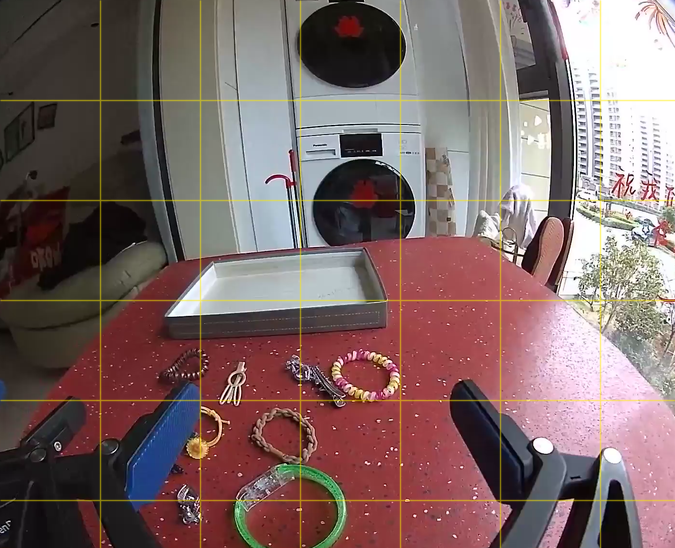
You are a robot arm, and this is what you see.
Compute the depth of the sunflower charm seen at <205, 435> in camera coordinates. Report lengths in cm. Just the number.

21.4

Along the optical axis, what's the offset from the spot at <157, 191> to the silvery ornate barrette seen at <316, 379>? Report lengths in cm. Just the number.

-79.6

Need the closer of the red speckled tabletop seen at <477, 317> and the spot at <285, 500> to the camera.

spot at <285, 500>

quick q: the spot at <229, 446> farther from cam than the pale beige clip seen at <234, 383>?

no

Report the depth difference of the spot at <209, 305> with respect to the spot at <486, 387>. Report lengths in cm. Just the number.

18.7

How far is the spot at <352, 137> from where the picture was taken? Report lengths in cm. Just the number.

128.3

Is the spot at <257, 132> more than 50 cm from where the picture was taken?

yes

